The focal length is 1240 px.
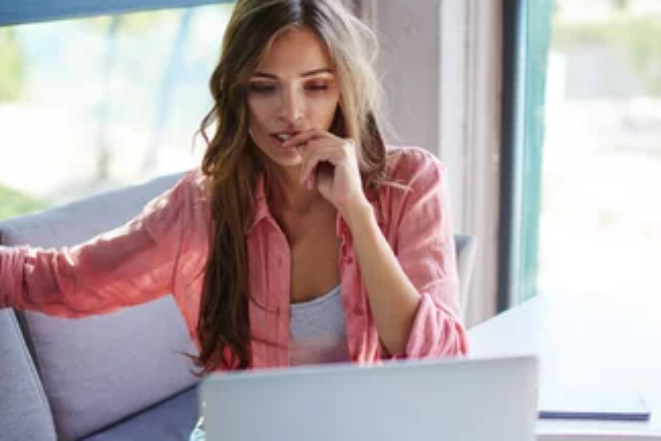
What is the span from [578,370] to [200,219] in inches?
26.2

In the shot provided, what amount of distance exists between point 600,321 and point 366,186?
0.46 meters

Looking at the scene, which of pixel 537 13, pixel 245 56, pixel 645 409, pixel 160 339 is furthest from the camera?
pixel 537 13

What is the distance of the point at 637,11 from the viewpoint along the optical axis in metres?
3.08

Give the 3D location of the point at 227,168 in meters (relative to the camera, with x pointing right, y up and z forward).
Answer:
(-0.17, 0.08, 2.03)

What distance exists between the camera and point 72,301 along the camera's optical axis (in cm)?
211

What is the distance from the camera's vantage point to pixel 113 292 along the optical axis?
6.97 ft

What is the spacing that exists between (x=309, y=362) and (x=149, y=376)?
0.61 m

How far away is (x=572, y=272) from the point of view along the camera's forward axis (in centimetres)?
339

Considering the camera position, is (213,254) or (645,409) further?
(213,254)

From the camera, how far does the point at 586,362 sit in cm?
191

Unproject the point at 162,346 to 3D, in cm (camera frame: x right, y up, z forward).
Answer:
(-34, -26, 252)

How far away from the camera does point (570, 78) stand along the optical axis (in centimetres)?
328

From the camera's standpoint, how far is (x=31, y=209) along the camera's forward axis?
280 centimetres

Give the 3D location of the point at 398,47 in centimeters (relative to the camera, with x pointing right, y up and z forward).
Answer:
(18, 45, 330)

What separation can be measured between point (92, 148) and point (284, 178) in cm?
96

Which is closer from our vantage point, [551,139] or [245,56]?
[245,56]

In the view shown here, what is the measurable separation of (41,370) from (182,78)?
103cm

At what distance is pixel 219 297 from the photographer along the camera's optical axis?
2.03m

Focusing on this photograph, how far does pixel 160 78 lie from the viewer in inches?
120

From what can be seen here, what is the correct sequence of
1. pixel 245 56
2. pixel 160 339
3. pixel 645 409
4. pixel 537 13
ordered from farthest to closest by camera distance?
pixel 537 13, pixel 160 339, pixel 245 56, pixel 645 409

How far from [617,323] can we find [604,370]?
0.22 metres
